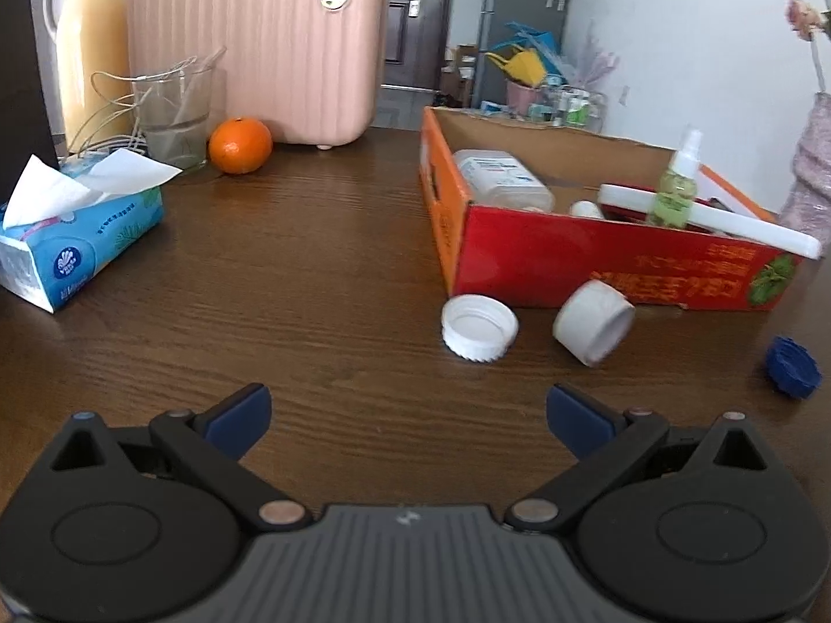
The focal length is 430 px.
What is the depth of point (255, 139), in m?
0.40
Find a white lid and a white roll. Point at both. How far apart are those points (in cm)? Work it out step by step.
White lid: pixel (479, 326), depth ≈ 24.0 cm
White roll: pixel (593, 319), depth ≈ 22.0 cm
Difference across the image ≈ 6.1 cm
Depth difference = 24.0 − 22.0 = 2.0 cm
Straight-line distance = √(difference across the image² + depth difference²) = √(6.1² + 2.0²) = 6.4 cm
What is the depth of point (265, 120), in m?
0.45
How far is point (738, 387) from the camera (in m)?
0.23
